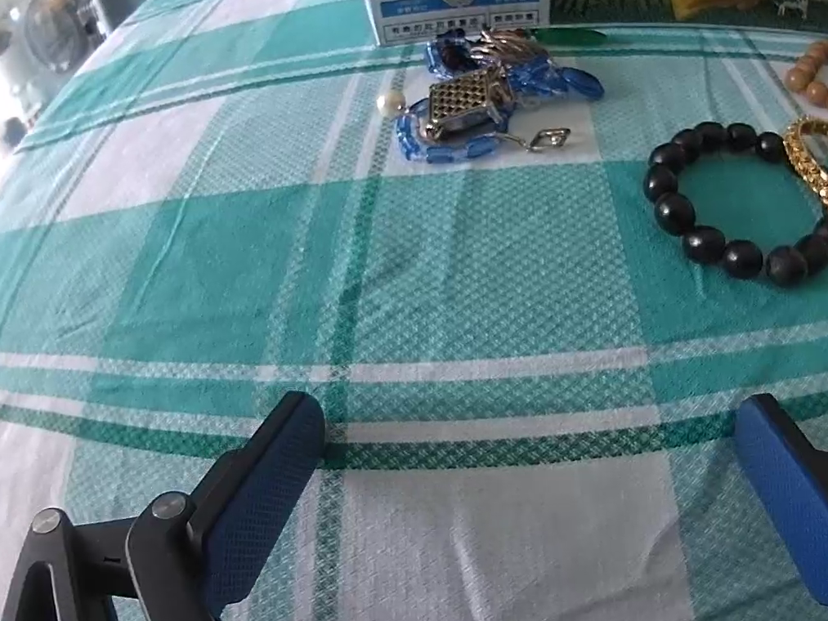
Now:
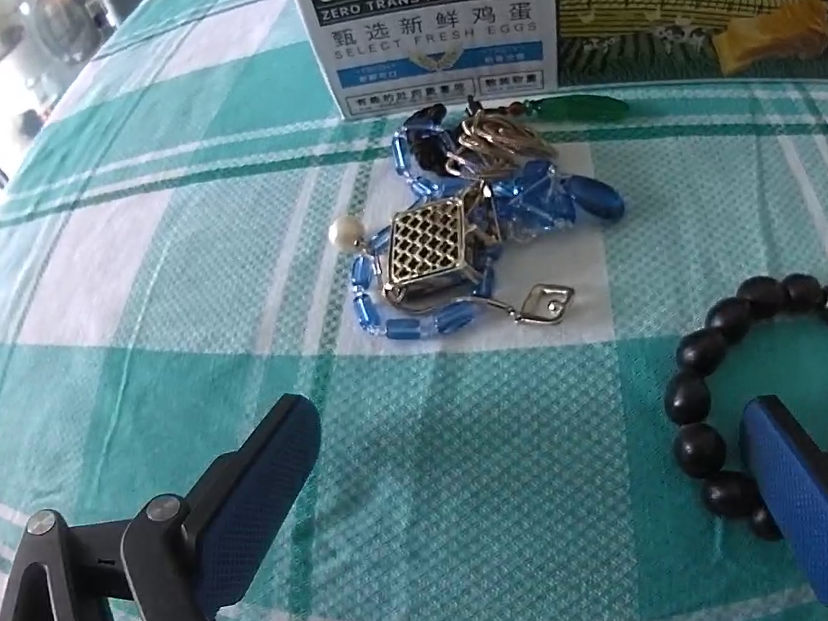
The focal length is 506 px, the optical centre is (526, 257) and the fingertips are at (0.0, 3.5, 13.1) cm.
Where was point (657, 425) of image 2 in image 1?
[640, 210]
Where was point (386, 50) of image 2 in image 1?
out of view
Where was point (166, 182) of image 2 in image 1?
[217, 92]
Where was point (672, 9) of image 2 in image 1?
out of view
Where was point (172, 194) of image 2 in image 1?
[225, 99]
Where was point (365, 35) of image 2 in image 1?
out of view
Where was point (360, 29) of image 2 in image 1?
out of view
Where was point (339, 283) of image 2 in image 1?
[384, 136]
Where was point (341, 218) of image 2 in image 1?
[388, 91]
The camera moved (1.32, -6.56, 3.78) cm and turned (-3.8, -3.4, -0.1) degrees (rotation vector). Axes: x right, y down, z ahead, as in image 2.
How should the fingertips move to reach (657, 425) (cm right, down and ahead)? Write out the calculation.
Same point in image 1: (640, 210)
Lens distortion: small
Corrected for the turn = (640, 210) rotated by (3.8, 3.4, 0.1) degrees = (673, 175)
Disparity in y = 175 - 425 = -250 px
Pixels from centre = 175 - 257 = -82 px
Depth = (focal length * move down - pixels from centre * move ahead) / disparity = (506 * (-6.56) - (-82) * 3.78) / (-250) = (-3319.36 - (-309.96)) / (-250) = -3009.4 / (-250) = 12.0 cm
Right of the camera: about 3.3 cm
Down from the camera: about 4.3 cm
Offset = (right, down, depth) - fingertips = (3.3, 4.3, 12.0) - (0.0, 3.5, 13.1) = (3.3, 0.8, -1.1) cm
Between the fingers? maybe
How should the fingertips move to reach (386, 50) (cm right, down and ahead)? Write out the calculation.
Same point in image 1: out of view, so can't triangulate
Estimated depth: about 16.3 cm
Right of the camera: about -5.0 cm
Down from the camera: about -7.3 cm
Offset = (right, down, depth) - fingertips = (-5.0, -7.3, 16.3) - (0.0, 3.5, 13.1) = (-5.0, -10.8, 3.2) cm
Between the fingers? no
